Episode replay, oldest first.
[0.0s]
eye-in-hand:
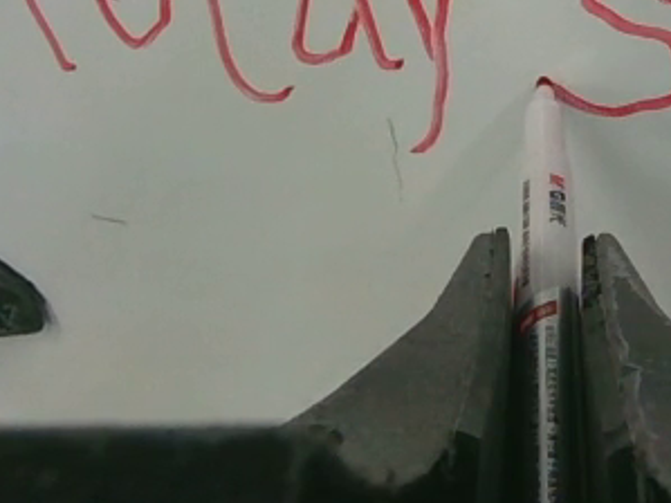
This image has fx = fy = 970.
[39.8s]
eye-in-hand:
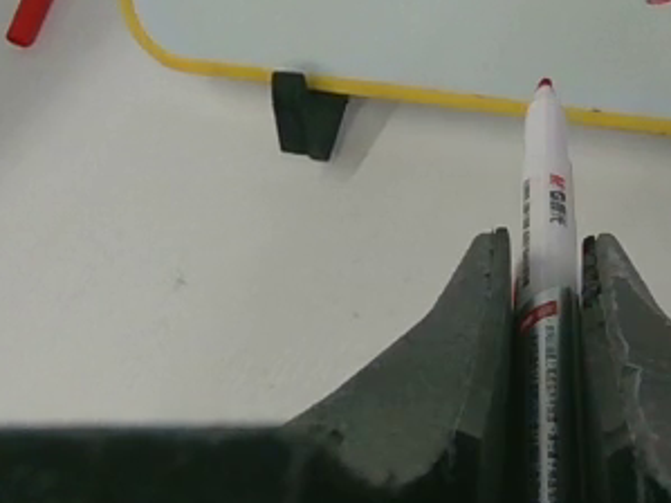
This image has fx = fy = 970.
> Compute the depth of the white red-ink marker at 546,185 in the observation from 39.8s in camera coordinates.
Roughly 15.9 cm
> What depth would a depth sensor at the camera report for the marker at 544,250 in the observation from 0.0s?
Roughly 14.1 cm
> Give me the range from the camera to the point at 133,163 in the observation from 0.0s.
Roughly 27.2 cm
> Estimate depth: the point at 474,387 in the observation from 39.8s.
Roughly 8.9 cm
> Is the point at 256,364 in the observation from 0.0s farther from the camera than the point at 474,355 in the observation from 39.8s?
Yes
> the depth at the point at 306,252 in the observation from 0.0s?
Roughly 26.1 cm
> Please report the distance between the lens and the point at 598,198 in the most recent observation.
Roughly 33.2 cm
